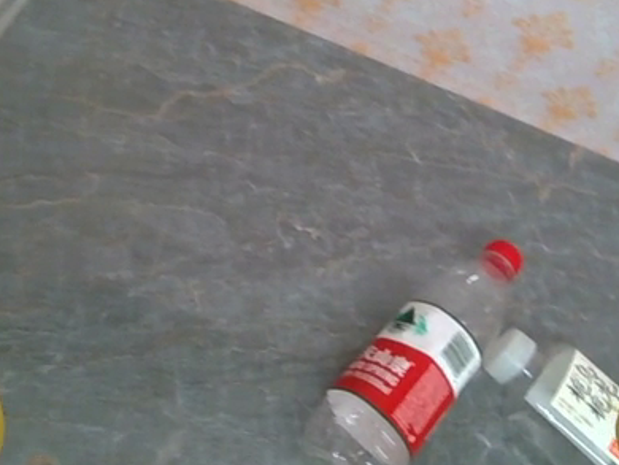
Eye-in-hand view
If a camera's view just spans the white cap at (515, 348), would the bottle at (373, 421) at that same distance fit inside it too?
No
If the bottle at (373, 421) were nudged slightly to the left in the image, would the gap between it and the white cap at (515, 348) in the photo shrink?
No
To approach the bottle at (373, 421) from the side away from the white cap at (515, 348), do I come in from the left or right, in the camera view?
Left
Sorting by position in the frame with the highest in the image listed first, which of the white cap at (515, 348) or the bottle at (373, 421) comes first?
The white cap
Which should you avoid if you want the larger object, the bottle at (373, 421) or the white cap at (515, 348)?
The white cap
